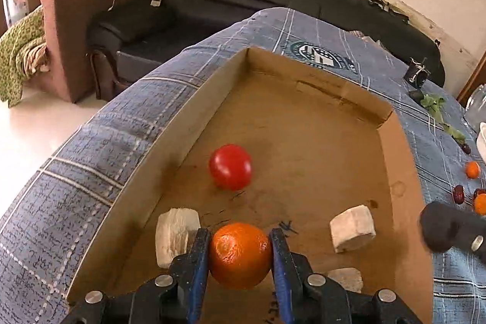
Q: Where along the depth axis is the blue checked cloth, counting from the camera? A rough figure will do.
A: Looks like 12cm.
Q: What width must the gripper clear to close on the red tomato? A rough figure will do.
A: About 3cm across.
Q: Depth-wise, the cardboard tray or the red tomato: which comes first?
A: The red tomato is the nearer one.
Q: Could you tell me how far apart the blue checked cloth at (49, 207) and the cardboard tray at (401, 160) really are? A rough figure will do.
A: About 31cm, straight-line.
